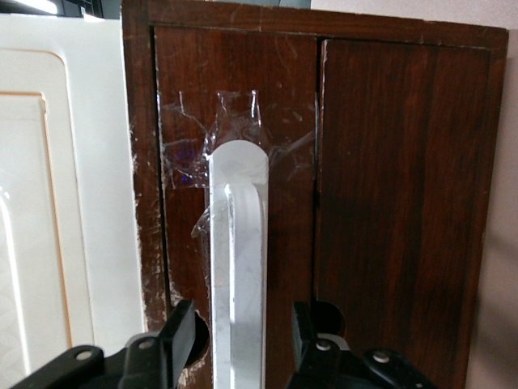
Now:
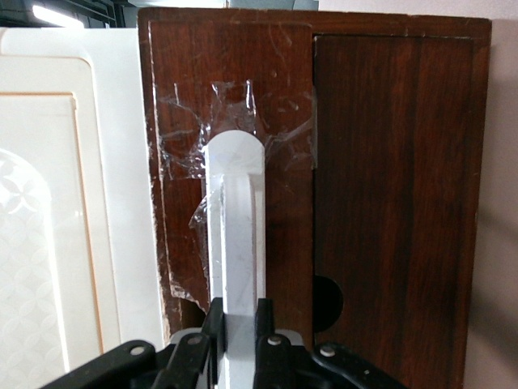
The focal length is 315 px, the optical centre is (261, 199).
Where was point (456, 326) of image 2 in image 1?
[459, 350]
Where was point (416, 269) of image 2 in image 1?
[421, 292]
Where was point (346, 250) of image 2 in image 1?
[350, 274]
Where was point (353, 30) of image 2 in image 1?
[366, 34]
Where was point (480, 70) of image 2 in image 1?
[495, 83]
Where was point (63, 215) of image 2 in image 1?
[29, 236]
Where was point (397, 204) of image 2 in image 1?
[405, 225]
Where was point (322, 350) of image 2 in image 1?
on the gripper
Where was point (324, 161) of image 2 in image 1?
[330, 178]
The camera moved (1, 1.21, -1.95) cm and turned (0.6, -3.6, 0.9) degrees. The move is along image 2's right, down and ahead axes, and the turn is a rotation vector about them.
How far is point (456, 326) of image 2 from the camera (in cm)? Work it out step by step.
In image 1: (459, 350)
Lens distortion: small
With the camera's turn undone = (459, 350) rotated by (-0.6, 3.6, -0.9) degrees = (491, 357)
Disparity in x = 491 - 456 = 35 px
Pixels from centre = 491 - 261 = 230 px
Depth = (focal length * move right - pixels from centre * move ahead) / disparity = (315 * 1 - 230 * (-1.95)) / 35 = (315 - (-448.5)) / 35 = 763.5 / 35 = 21.8 cm
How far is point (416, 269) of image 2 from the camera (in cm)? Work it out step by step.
In image 1: (421, 292)
Lens distortion: small
With the camera's turn undone = (421, 292) rotated by (-0.6, 3.6, -0.9) degrees = (449, 296)
Disparity in x = 449 - 416 = 33 px
Pixels from centre = 449 - 261 = 188 px
Depth = (focal length * move right - pixels from centre * move ahead) / disparity = (315 * 1 - 188 * (-1.95)) / 33 = (315 - (-366.6)) / 33 = 681.6 / 33 = 20.7 cm
